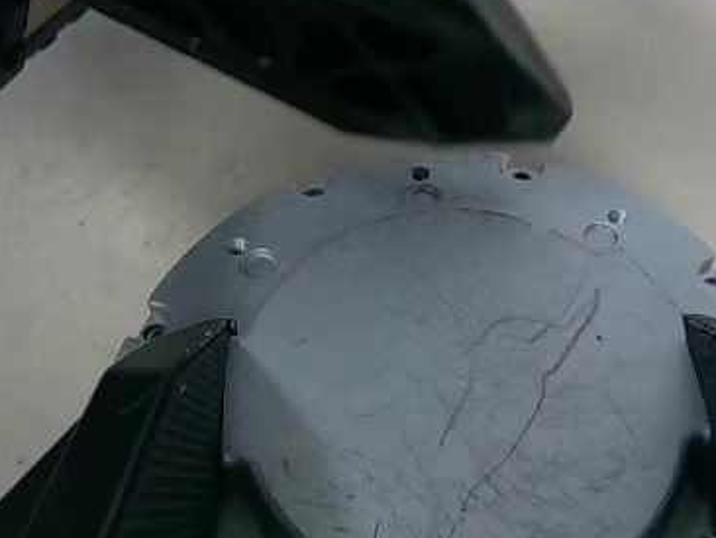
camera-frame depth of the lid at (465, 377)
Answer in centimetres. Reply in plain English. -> I'd say 9.4 centimetres.
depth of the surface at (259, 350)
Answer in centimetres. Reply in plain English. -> I'd say 9.9 centimetres.
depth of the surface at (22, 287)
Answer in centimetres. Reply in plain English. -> I'd say 14.7 centimetres.
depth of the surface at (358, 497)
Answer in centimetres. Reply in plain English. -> I'd say 8.7 centimetres.
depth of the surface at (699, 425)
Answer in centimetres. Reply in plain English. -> I'd say 9.0 centimetres.
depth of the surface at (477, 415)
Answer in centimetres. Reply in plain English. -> I'd say 9.2 centimetres.
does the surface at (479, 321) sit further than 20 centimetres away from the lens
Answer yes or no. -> No
